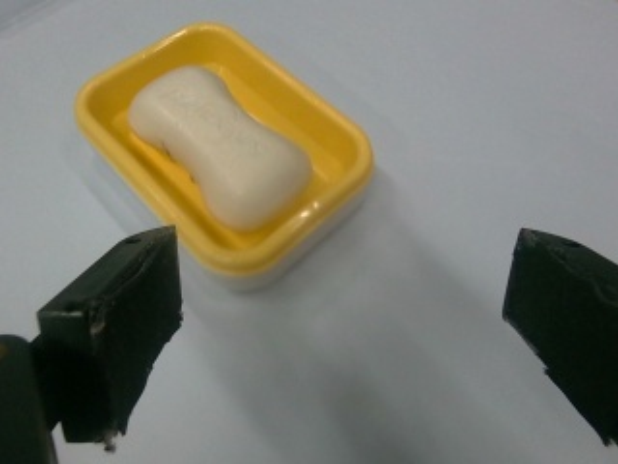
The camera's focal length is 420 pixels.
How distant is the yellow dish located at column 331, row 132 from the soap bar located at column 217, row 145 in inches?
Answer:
approx 2.2 inches
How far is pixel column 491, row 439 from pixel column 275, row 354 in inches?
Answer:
Somewhere around 3.7 inches.
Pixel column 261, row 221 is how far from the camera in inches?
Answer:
The depth is 6.9 inches.
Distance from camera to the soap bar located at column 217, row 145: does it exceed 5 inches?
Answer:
Yep.
